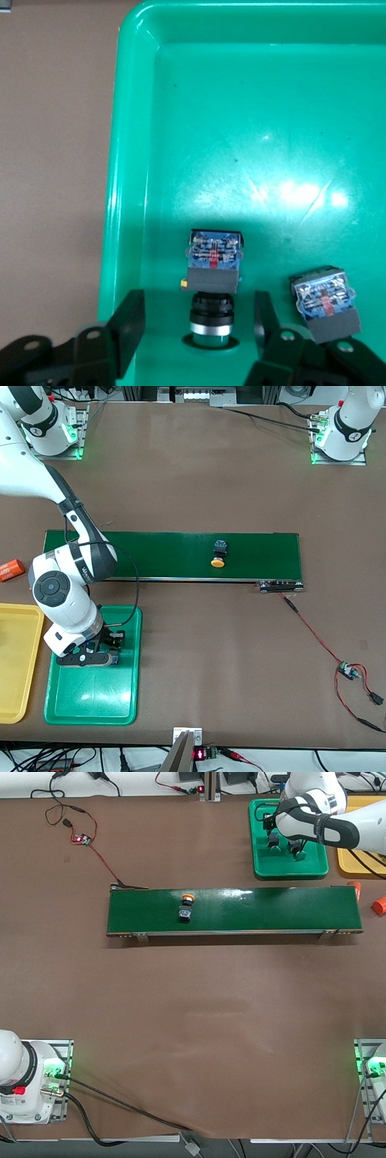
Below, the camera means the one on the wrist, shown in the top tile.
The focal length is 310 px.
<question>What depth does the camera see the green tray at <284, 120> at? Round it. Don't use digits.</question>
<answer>nine inches</answer>
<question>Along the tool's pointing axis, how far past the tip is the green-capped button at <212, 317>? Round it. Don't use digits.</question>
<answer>one inch</answer>
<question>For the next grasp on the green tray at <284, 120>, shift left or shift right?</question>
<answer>right</answer>
